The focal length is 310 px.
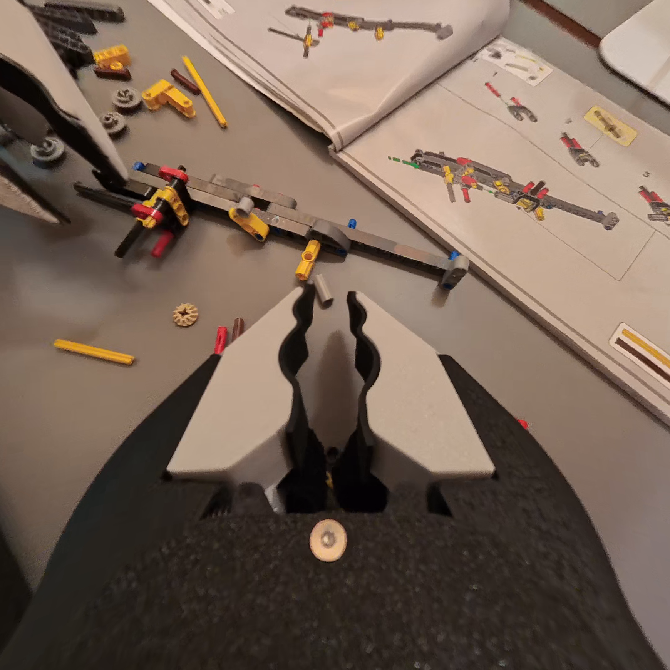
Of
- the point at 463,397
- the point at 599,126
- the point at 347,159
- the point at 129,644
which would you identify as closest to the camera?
the point at 129,644

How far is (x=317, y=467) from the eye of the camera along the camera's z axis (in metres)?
0.150

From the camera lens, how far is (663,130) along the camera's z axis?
0.759ft

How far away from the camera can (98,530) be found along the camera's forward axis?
0.055m

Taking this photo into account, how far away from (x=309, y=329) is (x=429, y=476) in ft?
0.379

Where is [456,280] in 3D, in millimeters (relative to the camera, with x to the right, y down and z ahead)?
(66, -30, 171)

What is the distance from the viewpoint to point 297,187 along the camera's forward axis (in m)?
0.197

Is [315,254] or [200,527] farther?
[315,254]

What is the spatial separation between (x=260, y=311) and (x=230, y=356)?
0.080 meters

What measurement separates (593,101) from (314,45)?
0.216 m

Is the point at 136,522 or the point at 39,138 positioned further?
the point at 39,138

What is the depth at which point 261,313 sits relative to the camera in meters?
0.171

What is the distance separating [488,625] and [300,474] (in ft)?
0.378

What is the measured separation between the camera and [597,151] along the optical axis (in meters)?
0.216

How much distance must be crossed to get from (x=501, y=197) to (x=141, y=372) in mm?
237

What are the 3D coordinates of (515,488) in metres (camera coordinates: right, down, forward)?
(0.035, 0.030, 0.062)

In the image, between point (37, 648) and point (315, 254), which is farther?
point (315, 254)

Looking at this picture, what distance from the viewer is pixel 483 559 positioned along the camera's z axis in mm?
48

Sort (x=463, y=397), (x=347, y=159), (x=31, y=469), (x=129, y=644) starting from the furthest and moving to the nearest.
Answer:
(x=347, y=159) > (x=31, y=469) > (x=463, y=397) > (x=129, y=644)

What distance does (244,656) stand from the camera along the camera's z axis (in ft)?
0.131

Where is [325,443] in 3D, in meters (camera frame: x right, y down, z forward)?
(-0.005, 0.053, 0.153)

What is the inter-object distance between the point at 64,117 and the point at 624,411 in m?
0.285

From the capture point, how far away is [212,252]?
180 mm
